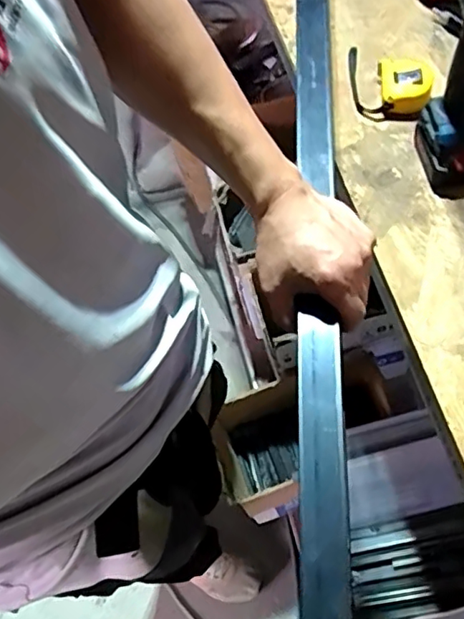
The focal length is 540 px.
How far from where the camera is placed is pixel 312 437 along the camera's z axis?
41.6cm

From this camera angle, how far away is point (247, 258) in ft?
3.702

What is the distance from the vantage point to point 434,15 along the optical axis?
0.795 meters

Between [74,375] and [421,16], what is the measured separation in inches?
30.05

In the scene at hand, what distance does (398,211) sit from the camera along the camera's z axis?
0.623 metres

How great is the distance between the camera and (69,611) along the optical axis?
1.308m

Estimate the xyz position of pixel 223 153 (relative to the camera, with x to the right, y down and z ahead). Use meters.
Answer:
(-0.001, -0.121, 0.465)

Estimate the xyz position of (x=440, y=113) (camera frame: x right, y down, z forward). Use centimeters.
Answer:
(23.6, -21.3, 61.0)

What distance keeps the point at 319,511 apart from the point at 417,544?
500 millimetres

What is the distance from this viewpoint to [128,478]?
39.4 cm

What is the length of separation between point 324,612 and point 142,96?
42.1 cm

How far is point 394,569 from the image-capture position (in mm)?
777

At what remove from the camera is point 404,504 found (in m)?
0.815

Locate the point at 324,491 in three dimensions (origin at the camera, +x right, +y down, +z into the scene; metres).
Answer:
(0.072, 0.141, 0.396)

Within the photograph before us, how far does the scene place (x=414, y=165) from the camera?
0.659 meters
